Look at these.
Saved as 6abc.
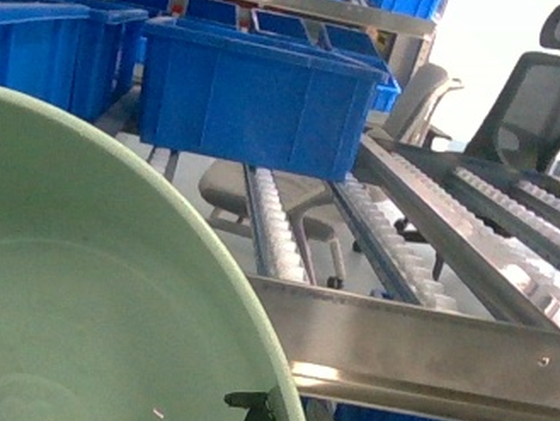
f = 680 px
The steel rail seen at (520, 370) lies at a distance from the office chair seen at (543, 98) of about 187.4 centimetres.
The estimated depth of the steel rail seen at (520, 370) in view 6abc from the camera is 59.9 centimetres.
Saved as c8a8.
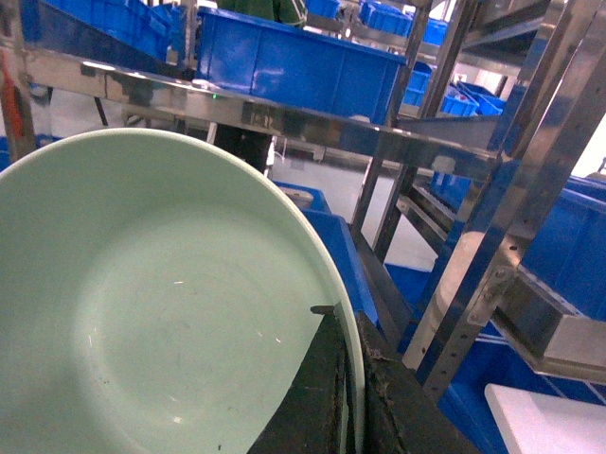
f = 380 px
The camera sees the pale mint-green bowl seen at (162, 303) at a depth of 13.0 centimetres.
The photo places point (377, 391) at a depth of 7.1 centimetres.
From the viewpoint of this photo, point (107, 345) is 13.3 centimetres away.
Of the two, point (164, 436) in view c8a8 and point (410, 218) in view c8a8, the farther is point (410, 218) in view c8a8.
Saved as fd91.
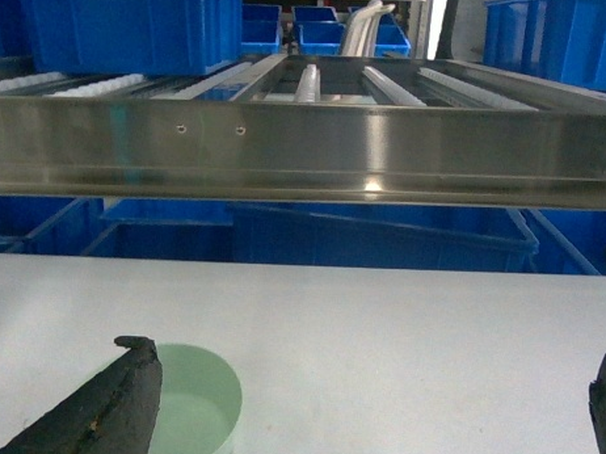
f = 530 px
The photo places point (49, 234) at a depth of 129.1 centimetres.
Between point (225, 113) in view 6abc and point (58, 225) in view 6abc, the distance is 92.4 centimetres.
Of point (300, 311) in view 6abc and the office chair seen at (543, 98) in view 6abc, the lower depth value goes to point (300, 311) in view 6abc.
